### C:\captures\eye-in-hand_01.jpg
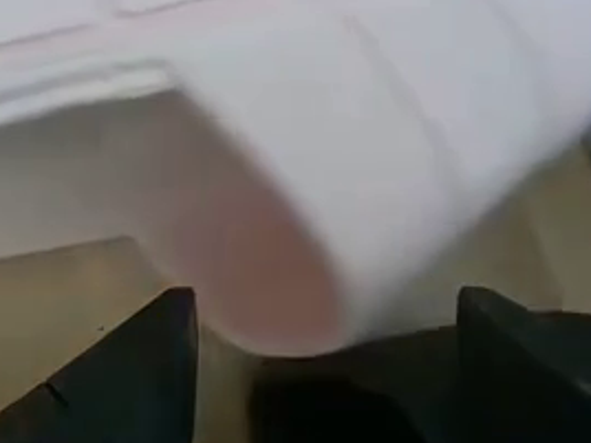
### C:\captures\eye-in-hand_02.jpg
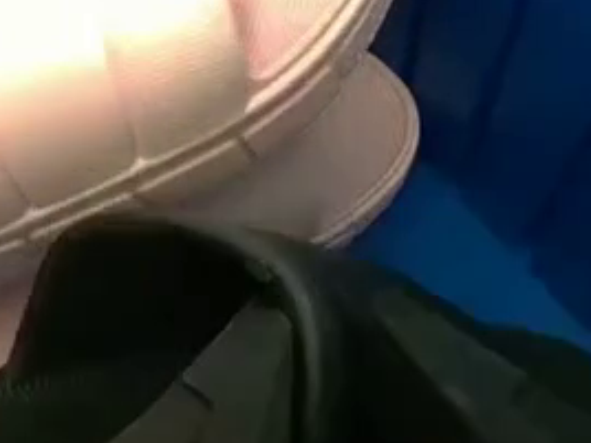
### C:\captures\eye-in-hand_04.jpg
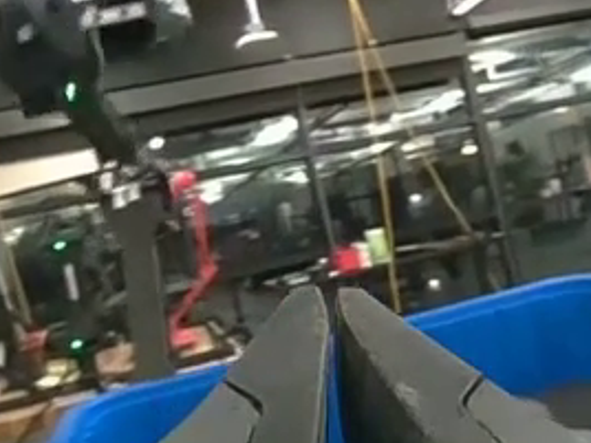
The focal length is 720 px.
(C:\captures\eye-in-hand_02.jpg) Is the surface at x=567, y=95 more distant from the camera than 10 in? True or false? False.
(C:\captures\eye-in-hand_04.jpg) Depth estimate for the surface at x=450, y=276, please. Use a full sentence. The surface at x=450, y=276 has a depth from the camera of 219.9 in.
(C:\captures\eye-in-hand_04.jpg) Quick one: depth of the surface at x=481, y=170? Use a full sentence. The surface at x=481, y=170 lies at roughly 223.7 in from the camera.
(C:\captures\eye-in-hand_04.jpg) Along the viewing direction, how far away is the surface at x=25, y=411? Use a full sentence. From where the picture was taken, the surface at x=25, y=411 is about 71.3 in away.
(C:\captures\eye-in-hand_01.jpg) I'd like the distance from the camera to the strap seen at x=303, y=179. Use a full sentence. The range from the camera to the strap seen at x=303, y=179 is 3.9 in.
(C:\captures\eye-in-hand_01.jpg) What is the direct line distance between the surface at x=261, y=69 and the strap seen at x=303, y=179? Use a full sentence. The surface at x=261, y=69 and the strap seen at x=303, y=179 sit about 0.7 in from each other.
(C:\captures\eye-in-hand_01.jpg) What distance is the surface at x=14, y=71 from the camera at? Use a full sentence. Measured from the camera, the surface at x=14, y=71 is 3.7 in away.
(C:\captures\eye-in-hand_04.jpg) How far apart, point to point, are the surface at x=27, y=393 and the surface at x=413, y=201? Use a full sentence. A string stretched from the surface at x=27, y=393 to the surface at x=413, y=201 would measure 158.6 in.
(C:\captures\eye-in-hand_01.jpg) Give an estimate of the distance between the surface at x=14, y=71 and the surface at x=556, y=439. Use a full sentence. Measured in 3D, the distance from the surface at x=14, y=71 to the surface at x=556, y=439 is 3.2 in.
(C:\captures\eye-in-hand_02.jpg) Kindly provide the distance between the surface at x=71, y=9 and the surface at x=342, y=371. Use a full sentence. The estimated distance from the surface at x=342, y=371 to the surface at x=71, y=9 is 3.1 in.
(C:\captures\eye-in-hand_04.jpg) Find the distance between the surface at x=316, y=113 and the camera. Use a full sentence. The distance from the camera to the surface at x=316, y=113 is 220.6 in.
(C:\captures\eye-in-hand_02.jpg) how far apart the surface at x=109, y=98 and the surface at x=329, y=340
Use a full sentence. From the surface at x=109, y=98 to the surface at x=329, y=340 it is 2.4 in.
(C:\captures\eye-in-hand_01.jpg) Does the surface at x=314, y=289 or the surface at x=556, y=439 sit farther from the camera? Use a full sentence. In terms of distance to the camera, between the surface at x=314, y=289 and the surface at x=556, y=439 the larger belongs to the surface at x=314, y=289.
